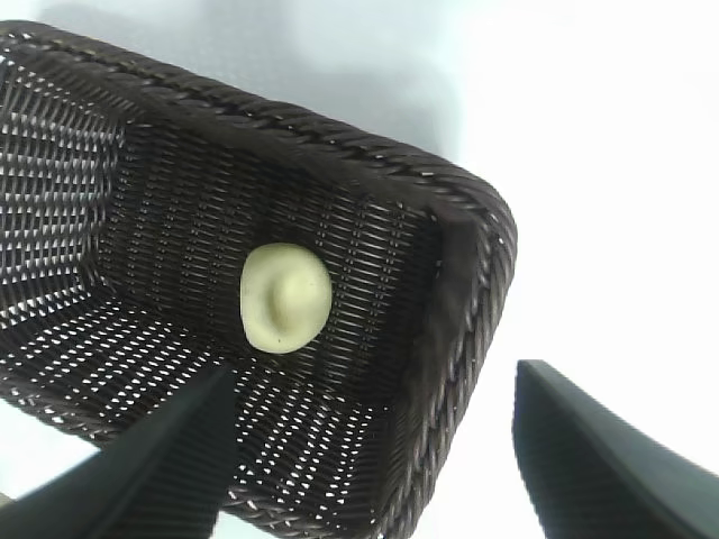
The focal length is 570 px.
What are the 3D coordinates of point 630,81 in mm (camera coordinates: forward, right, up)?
(300, 138, 91)

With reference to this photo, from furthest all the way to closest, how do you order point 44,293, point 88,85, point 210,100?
1. point 44,293
2. point 88,85
3. point 210,100

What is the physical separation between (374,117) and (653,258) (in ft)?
0.552

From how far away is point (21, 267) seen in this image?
33.7cm

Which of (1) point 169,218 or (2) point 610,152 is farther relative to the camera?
(1) point 169,218

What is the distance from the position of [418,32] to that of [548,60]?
72mm

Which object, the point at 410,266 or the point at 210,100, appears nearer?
the point at 210,100

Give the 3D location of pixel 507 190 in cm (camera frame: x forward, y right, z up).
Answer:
(31.7, 7.9, 3.7)

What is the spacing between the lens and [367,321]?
338 millimetres

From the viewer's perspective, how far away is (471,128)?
1.046 ft

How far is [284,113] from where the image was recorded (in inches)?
9.43

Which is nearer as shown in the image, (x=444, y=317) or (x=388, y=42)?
(x=444, y=317)

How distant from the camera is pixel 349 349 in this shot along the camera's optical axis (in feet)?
1.121

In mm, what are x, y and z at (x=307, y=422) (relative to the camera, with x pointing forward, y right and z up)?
(321, -31, -93)

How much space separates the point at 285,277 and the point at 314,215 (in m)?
0.047

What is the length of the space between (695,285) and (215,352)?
0.895ft

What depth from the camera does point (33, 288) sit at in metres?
0.345

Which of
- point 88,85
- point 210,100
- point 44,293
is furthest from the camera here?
point 44,293

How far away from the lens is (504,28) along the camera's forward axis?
1.022 feet

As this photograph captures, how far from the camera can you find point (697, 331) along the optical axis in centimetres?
30.3

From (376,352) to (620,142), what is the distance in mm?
175

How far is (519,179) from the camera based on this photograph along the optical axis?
12.42 inches

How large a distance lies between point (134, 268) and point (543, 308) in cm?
25.3
